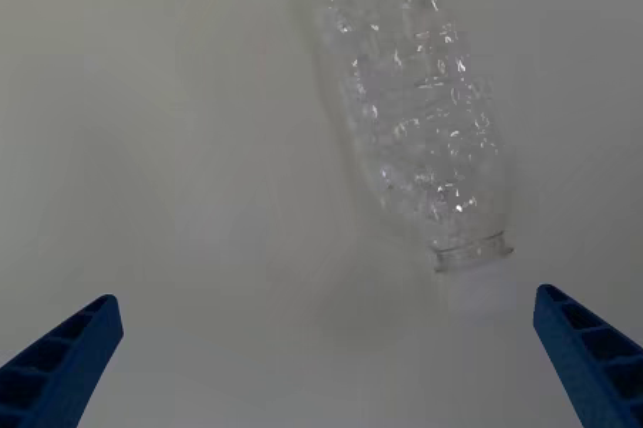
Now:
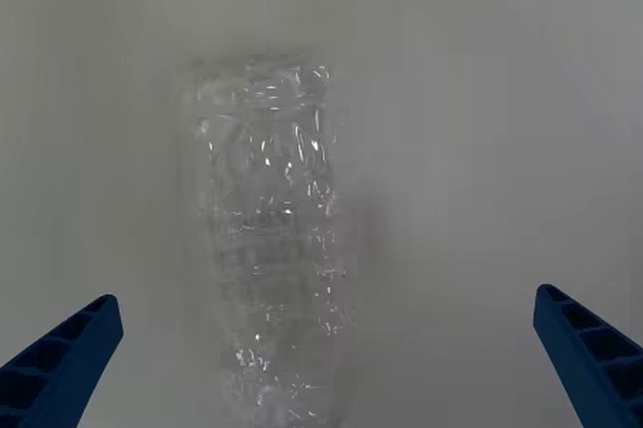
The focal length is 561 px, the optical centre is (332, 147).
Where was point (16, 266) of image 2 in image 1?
[201, 168]
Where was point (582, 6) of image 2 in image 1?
out of view
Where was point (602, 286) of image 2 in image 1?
out of view
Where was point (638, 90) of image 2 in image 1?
out of view
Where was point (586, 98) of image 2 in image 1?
out of view
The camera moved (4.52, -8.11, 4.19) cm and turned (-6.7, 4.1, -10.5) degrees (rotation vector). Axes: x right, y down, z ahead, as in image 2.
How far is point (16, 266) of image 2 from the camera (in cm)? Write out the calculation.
Same point in image 1: (201, 168)
Lens distortion: small
Corrected for the turn = (201, 168) rotated by (6.7, -4.1, 10.5) degrees = (162, 74)
Disparity in y = 74 - 266 = -192 px
Pixels from centre = 74 - 147 = -73 px
Depth = (focal length * move down - pixels from centre * move ahead) / disparity = (561 * (-8.11) - (-73) * 4.19) / (-192) = (-4549.71 - (-305.87)) / (-192) = -4243.84 / (-192) = 22.1 cm
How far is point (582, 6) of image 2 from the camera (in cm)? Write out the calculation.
Same point in image 1: out of view, so can't triangulate
Depth by eye: about 23.0 cm
